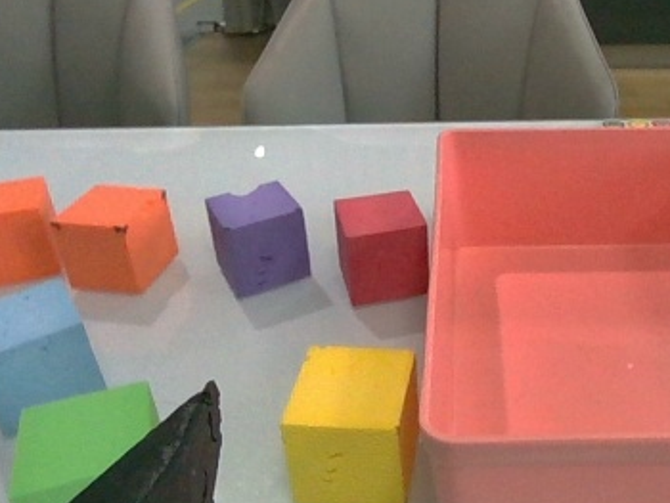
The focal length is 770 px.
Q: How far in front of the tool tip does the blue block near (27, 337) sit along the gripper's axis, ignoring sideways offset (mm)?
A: 271 mm
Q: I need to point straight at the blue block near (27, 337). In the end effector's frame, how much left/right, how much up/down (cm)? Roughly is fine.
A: 25 cm left and 20 cm down
